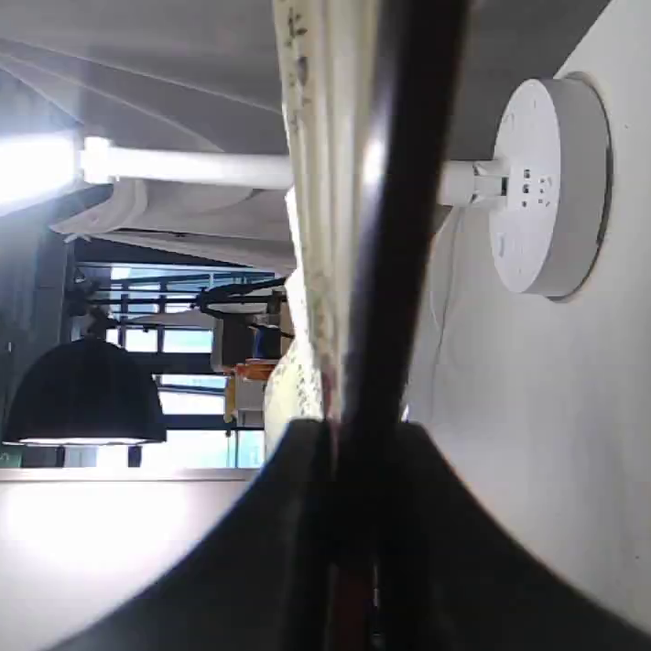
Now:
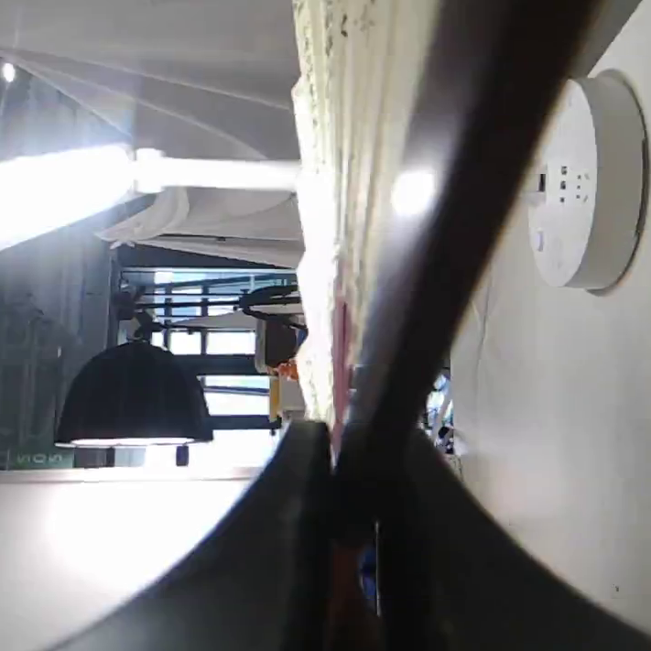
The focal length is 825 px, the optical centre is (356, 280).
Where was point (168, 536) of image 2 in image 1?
[118, 537]
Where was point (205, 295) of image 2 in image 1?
[163, 292]
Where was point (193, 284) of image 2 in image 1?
[151, 280]
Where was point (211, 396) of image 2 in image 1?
[165, 394]
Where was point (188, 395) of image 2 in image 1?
[142, 393]
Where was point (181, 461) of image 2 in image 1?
[134, 462]
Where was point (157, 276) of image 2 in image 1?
[114, 272]
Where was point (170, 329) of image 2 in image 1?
[126, 326]
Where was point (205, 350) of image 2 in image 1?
[161, 348]
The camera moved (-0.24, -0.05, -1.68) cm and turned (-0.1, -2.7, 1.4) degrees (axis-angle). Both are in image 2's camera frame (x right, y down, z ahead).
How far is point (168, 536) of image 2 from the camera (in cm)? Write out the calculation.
In image 1: (118, 537)
Lens distortion: small
With the camera's turn undone = (118, 537) rotated by (0.1, 2.7, -1.4) degrees = (166, 538)
Disparity in x = 166 - 168 = -2 px, too small to triangulate
Depth by eye ≈ 443.9 cm
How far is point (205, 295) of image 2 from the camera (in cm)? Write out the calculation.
In image 1: (163, 292)
Lens distortion: small
With the camera's turn undone = (163, 292) rotated by (0.1, 2.7, -1.4) degrees = (204, 295)
Disparity in x = 204 - 205 = -1 px, too small to triangulate
Depth by eye ≈ 556.6 cm
